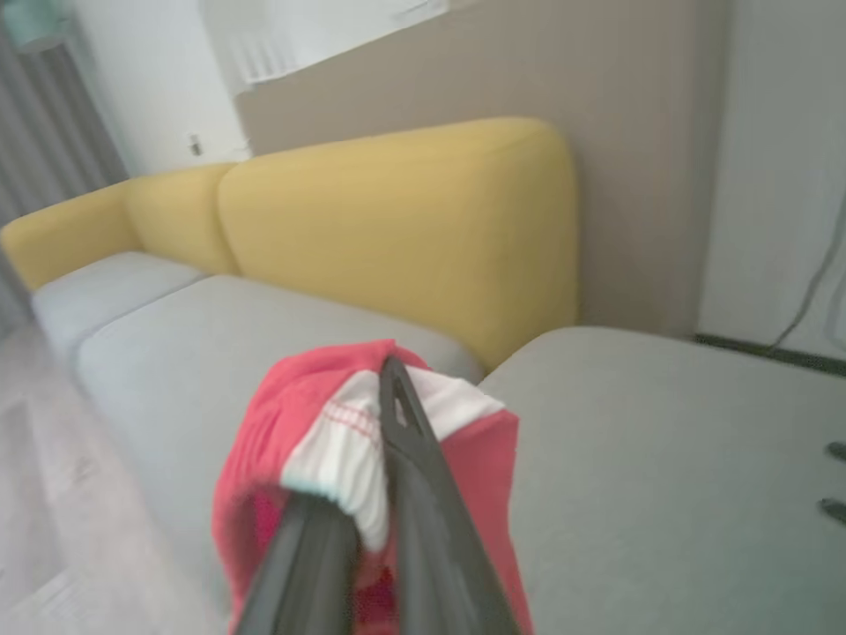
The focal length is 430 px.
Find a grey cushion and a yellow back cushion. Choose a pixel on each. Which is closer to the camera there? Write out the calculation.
Grey cushion: at (83, 298), depth ≈ 168.4 cm
Yellow back cushion: at (411, 226), depth ≈ 84.8 cm
Comparison: 84.8 < 168.4
Closer: yellow back cushion
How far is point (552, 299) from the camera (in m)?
0.897
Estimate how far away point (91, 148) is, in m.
3.032
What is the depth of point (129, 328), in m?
1.239
